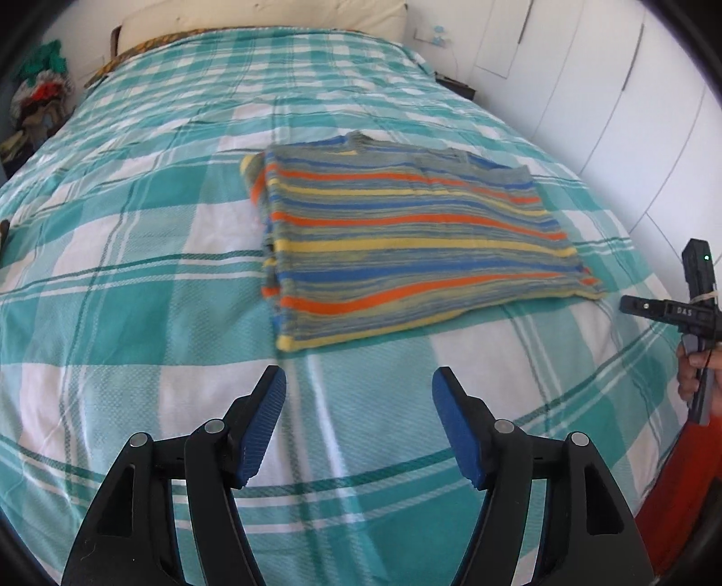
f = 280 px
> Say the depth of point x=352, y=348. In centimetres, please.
17cm
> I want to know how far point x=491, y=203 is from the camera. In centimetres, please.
31cm
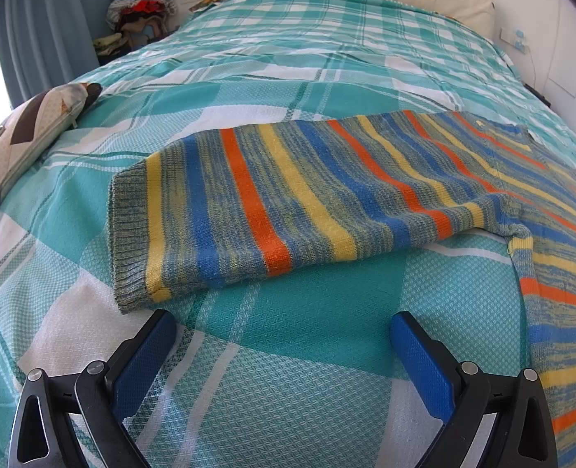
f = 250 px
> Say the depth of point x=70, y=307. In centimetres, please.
9cm
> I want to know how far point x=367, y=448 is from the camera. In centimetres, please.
6cm
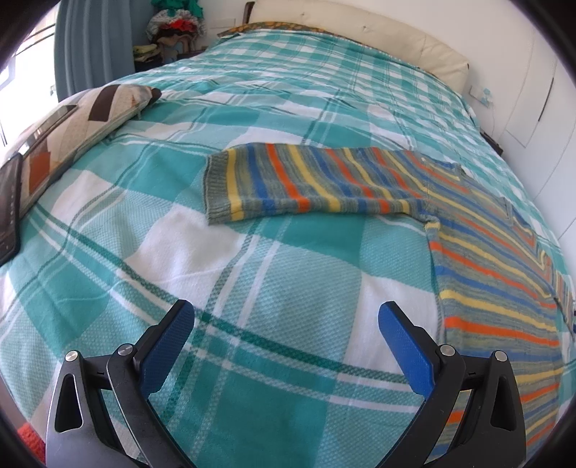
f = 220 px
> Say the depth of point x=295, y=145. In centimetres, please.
25cm
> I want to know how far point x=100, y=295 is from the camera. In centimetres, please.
11cm
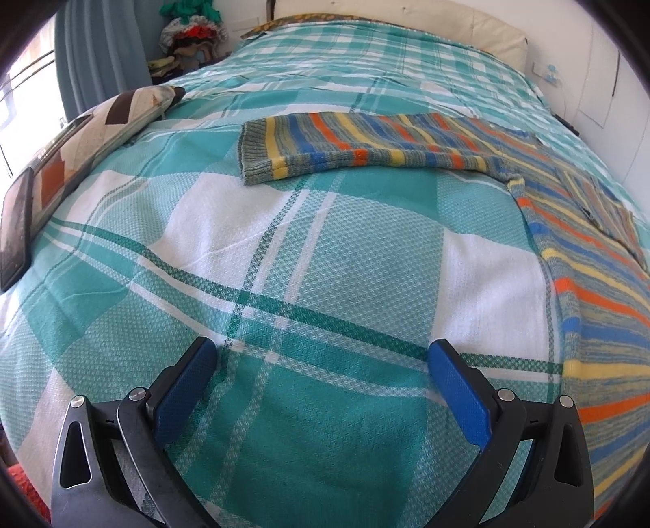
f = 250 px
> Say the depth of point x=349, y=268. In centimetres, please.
11cm
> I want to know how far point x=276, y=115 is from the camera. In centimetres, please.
24cm
